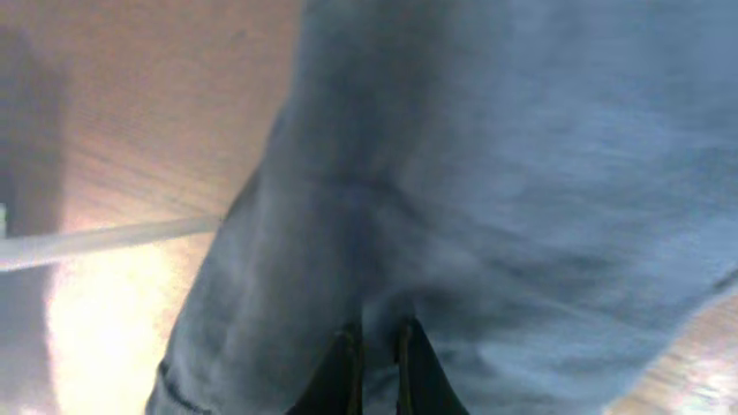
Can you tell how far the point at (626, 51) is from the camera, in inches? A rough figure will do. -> about 4in
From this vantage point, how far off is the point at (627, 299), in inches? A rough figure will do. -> about 4in
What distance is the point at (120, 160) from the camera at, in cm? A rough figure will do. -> about 16cm
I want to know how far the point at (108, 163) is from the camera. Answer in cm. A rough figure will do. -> about 16cm
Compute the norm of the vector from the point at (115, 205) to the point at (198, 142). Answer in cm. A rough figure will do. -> about 5cm
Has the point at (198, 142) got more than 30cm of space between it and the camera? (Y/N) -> N
